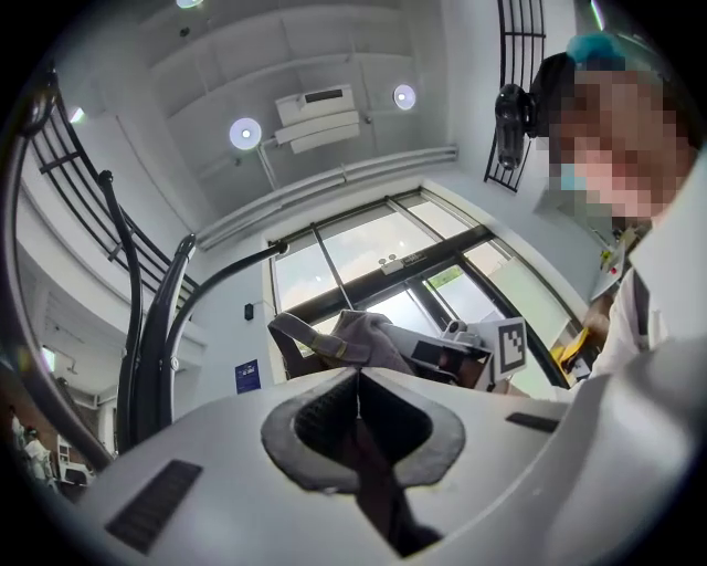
Prompt: What's the depth to pixel (x=384, y=385), in feet? Tell me briefly.
Response: From the viewpoint of this photo, pixel (x=384, y=385) is 0.3 feet away.

Prompt: pixel (x=386, y=234) further from lens than pixel (x=242, y=280)
(yes/no)
Response: Yes

Prompt: Which lies at the greater depth: pixel (x=414, y=212) or pixel (x=262, y=334)? Tell me briefly.
Response: Between pixel (x=414, y=212) and pixel (x=262, y=334), the object deeper in the scene is pixel (x=414, y=212).

